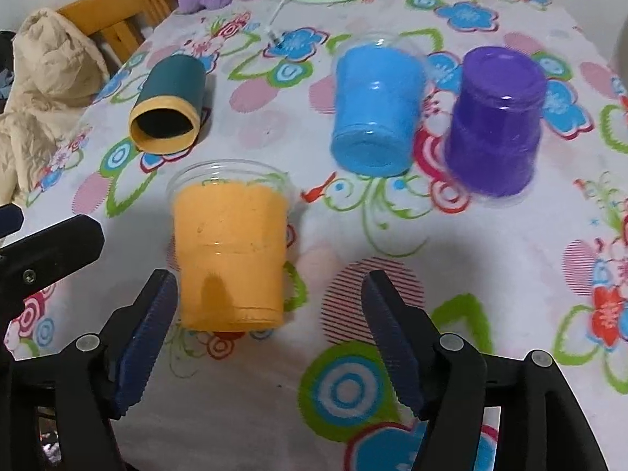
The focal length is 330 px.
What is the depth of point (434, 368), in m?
0.066
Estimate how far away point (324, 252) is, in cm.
20.4
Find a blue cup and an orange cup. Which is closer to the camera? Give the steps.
Blue cup: at (380, 82), depth ≈ 19.6 cm
Orange cup: at (230, 206), depth ≈ 16.6 cm
Compare the depths: 16.6 < 19.6
Answer: orange cup
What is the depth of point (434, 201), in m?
0.199
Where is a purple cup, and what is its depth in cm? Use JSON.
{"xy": [492, 143], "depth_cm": 15.3}
